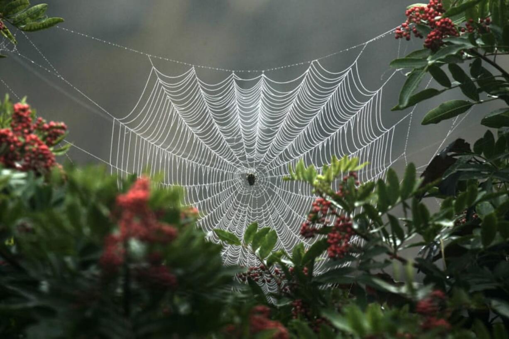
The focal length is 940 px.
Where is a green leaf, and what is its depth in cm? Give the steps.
Pixel: (419, 98)
Edges: (391, 110), (443, 90)
Size in pixels = √((443 - 391)² + (110 - 90)²) = 56 px
Physical size ≈ 6.3 cm
Distance = focal length · physical size / size in pixels = 940 · 6.3 / 56 = 105.8 cm
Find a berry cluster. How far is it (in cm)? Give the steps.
Pixel: (142, 232)
Edges: (131, 186), (148, 283)
Size in pixels = √((148 - 131)² + (283 - 186)²) = 98 px
Physical size ≈ 6.9 cm
Distance = focal length · physical size / size in pixels = 940 · 6.9 / 98 = 66.2 cm
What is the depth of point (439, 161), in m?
1.067
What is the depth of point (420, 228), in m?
0.854
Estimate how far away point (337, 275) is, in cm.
88.0
